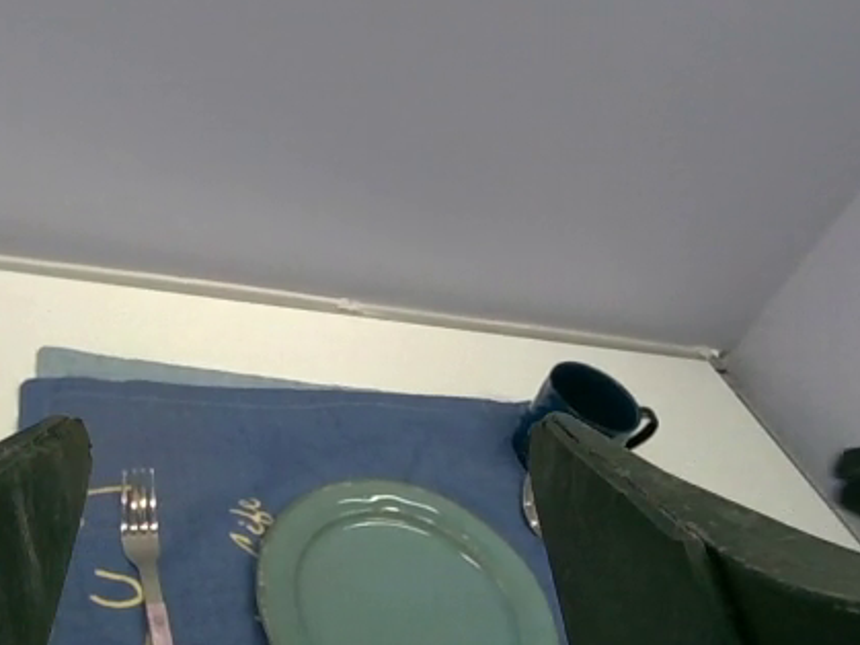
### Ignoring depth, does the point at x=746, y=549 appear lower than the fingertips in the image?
Yes.

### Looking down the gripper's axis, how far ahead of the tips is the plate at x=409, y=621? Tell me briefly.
About 11.4 centimetres along the axis.

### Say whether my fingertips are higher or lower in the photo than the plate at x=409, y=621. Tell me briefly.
The fingertips are higher in the photo.

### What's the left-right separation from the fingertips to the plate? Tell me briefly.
Looks like 5.3 centimetres right.

